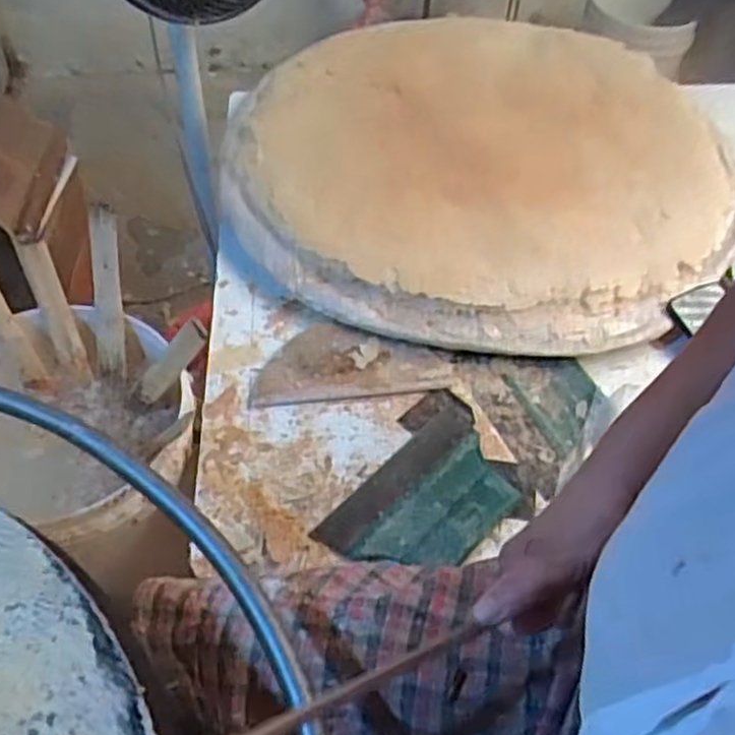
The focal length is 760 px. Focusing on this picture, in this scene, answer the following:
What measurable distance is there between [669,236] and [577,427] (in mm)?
293

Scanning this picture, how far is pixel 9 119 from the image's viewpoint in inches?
51.76

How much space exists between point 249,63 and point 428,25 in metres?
1.317

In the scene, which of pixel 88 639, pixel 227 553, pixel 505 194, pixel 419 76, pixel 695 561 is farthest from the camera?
pixel 419 76

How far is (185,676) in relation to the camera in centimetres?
62.0

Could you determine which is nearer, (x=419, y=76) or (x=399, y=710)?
(x=399, y=710)

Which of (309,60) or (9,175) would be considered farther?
(9,175)

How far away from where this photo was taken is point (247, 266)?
2.944 feet

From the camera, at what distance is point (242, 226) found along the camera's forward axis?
0.915 meters

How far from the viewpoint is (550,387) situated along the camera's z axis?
0.817 meters

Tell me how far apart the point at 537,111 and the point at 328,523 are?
26.70 inches

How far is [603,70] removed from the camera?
3.651 feet

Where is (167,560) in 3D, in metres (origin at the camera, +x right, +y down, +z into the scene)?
(-0.224, 0.216, 0.841)

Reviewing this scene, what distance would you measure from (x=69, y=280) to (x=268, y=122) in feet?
2.192

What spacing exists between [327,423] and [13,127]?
0.923 m

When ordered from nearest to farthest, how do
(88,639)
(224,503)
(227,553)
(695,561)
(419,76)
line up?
(695,561)
(88,639)
(227,553)
(224,503)
(419,76)

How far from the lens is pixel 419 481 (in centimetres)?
73.6

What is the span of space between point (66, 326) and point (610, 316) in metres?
0.611

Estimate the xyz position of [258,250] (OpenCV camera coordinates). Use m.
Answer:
(-0.129, -0.139, 0.897)

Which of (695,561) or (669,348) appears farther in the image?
(669,348)

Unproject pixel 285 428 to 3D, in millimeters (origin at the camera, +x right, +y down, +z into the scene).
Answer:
(-85, 63, 783)

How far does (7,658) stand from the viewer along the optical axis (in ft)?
1.453

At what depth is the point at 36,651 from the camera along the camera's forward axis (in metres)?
0.447
